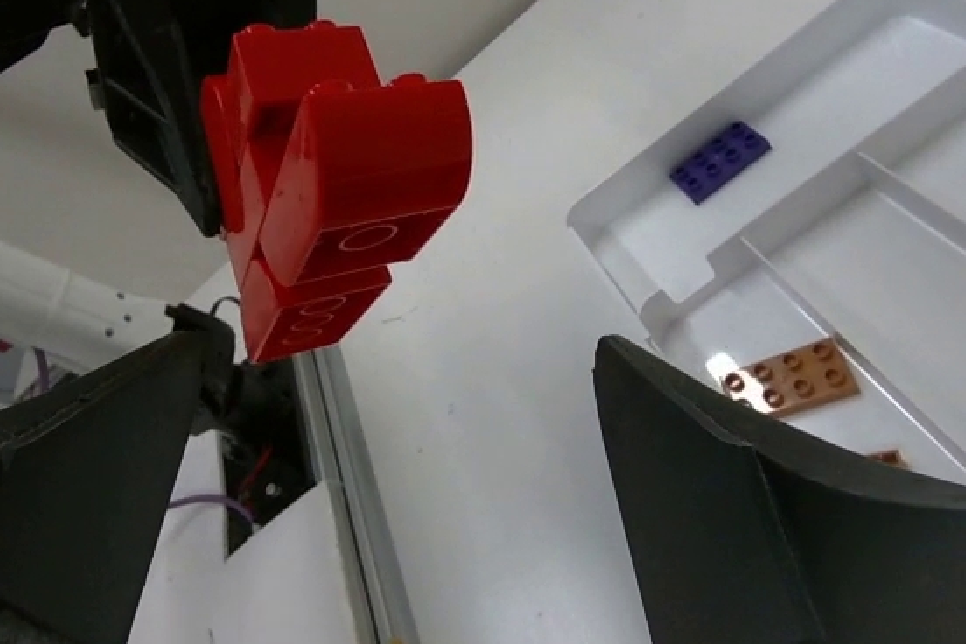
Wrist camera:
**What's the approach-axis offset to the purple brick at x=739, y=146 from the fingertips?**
Approx. 291 mm.

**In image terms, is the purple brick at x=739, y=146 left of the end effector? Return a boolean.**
False

